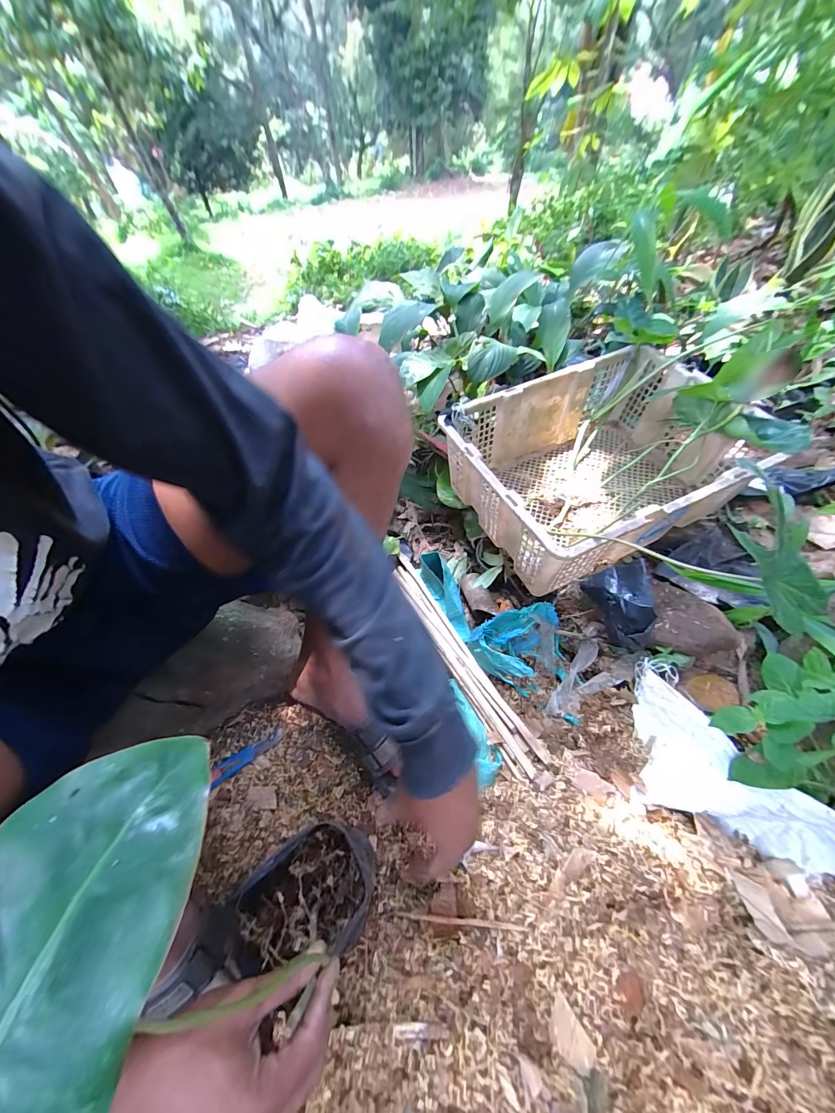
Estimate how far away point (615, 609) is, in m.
0.51
